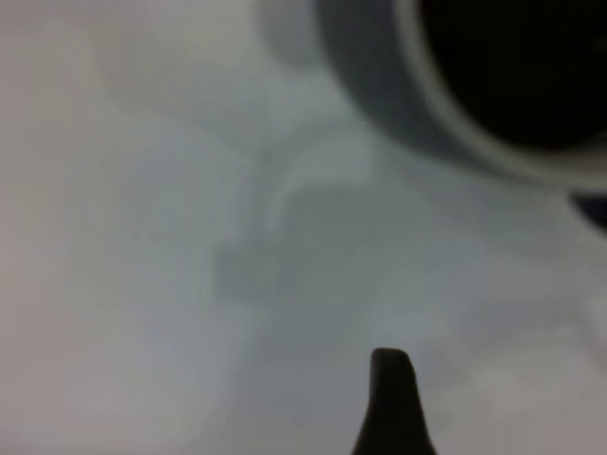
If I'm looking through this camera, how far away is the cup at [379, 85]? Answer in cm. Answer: 19.3 centimeters
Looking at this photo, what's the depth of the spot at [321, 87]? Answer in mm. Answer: 193 millimeters
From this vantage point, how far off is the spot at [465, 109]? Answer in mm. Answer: 196 millimeters
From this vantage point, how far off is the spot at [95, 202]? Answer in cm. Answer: 19.8 centimeters
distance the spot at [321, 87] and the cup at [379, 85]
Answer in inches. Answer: 0.8 inches
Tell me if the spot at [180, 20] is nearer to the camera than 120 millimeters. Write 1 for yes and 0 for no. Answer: 0
